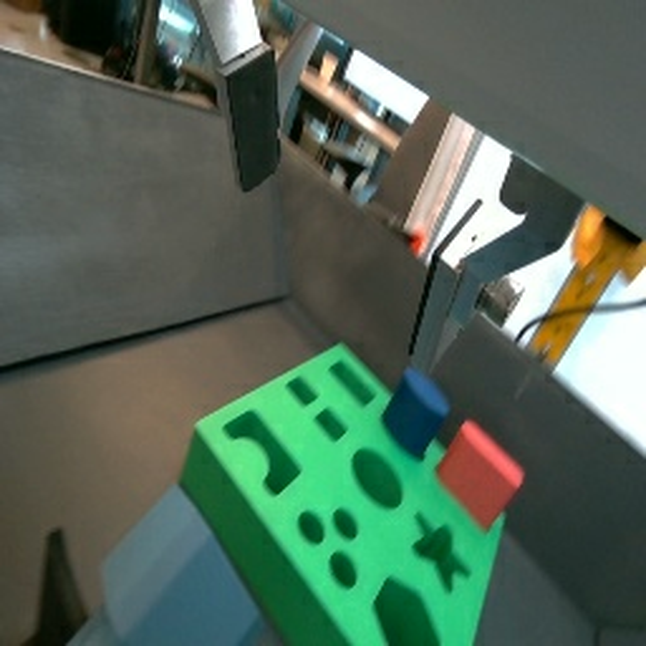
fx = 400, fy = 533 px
How much larger is the depth of point 576,465 than that of point 94,273 (metres)? Return JSON. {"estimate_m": 0.066}
How far is point 377,475 from point 576,465 (metres)? Return JSON. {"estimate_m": 0.245}
Calculate the distance from point 97,430 to point 94,273. (Unit: metres) Return JSON. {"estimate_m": 0.123}
Range to point 377,475 (metres)? Return JSON. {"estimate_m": 0.389}
What is the distance between the camera and point 59,346 (metres)? Return JSON. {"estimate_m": 0.347}
I want to know how far point 56,377 is from the camera. (Unit: metres) Return JSON. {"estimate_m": 0.338}
